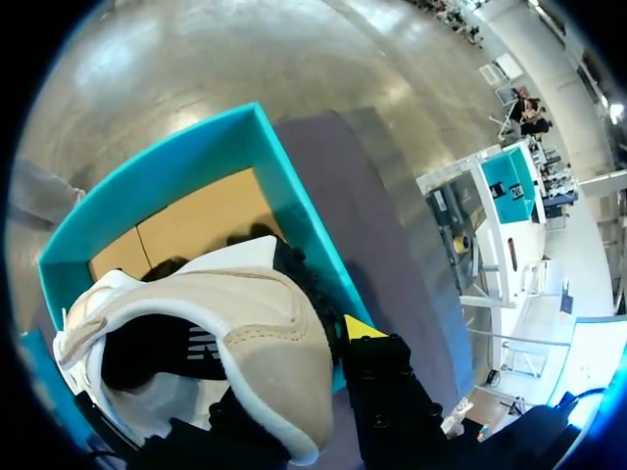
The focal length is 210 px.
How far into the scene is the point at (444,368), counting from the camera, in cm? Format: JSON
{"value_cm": 42.0}

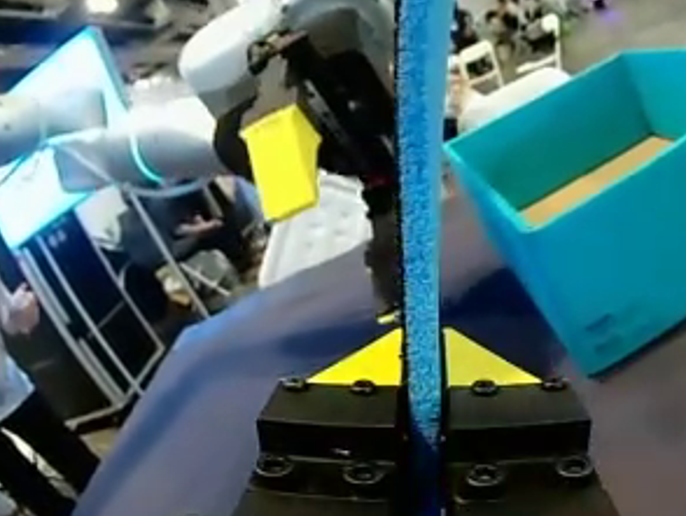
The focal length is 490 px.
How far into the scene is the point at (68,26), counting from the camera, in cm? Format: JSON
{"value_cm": 574.5}

